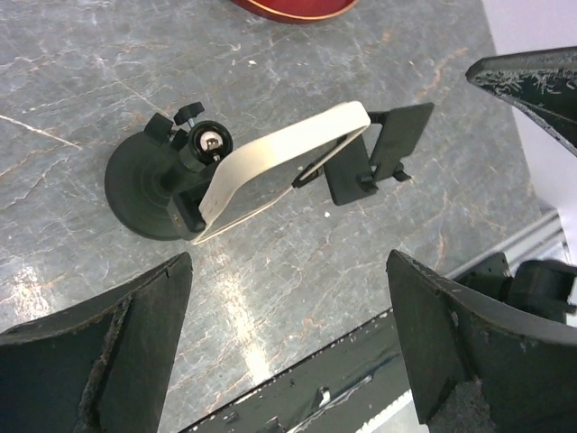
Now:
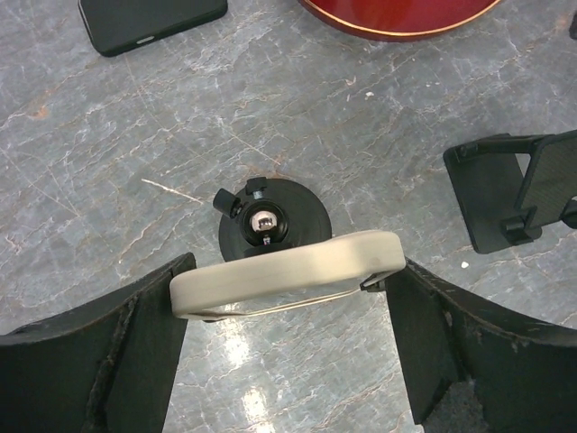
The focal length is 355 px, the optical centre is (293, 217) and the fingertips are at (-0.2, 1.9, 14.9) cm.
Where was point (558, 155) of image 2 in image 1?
[398, 123]
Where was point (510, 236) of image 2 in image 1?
[364, 186]
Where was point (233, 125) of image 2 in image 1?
[116, 69]
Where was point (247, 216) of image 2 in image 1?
[197, 135]
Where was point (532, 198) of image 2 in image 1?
[380, 156]
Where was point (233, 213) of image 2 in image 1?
[167, 139]
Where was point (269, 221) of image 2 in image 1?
[215, 141]
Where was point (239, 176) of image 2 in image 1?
[125, 123]
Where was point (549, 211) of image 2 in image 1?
[388, 167]
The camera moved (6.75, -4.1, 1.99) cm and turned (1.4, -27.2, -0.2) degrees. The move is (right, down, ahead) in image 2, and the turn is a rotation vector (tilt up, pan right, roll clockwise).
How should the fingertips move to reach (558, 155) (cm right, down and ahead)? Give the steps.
Same point in image 1: (398, 123)
Lens distortion: small
Corrected for the turn = (398, 123) rotated by (-1.4, 27.2, 0.2) degrees = (630, 104)
Parallax in x = 630 − 558 = 72 px
Pixels from centre = 630 − 293 = 337 px
Depth = (focal length × move right − pixels from centre × move ahead) ÷ parallax = (355 × 6.75 − 337 × 1.99) ÷ 72 = (2396.25 − 670.63) ÷ 72 = 1725.62 ÷ 72 = 24.0 cm
Right of the camera ≈ 18.2 cm
Down from the camera ≈ -4.3 cm
From the fingertips = (right, down, depth) − fingertips = (18.2, -4.3, 24.0) − (-0.2, 1.9, 14.9) = (18.4, -6.2, 9.1) cm
If I closed now, would that point be between the fingertips? no
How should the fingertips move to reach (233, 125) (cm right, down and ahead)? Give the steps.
Same point in image 1: (116, 69)
Lens distortion: small
Corrected for the turn = (116, 69) rotated by (-1.4, 27.2, 0.2) degrees = (298, 94)
Parallax in x = 298 − 233 = 65 px
Pixels from centre = 298 − 293 = 5 px
Depth = (focal length × move right − pixels from centre × move ahead) ÷ parallax = (355 × 6.75 − 5 × 1.99) ÷ 65 = (2396.25 − 9.95) ÷ 65 = 2386.3 ÷ 65 = 36.7 cm
Right of the camera = (x − centre x) × depth ÷ focal length = (233 − 293) × 36.7 ÷ 355 = -6.2 cm
Down from the camera = (y − centre y) × depth ÷ focal length = (125 − 217) × 36.7 ÷ 355 = -9.5 cm
From the fingertips = (right, down, depth) − fingertips = (-6.2, -9.5, 36.7) − (-0.2, 1.9, 14.9) = (-6.0, -11.4, 21.8) cm
If I closed now, would that point be between the fingertips? no
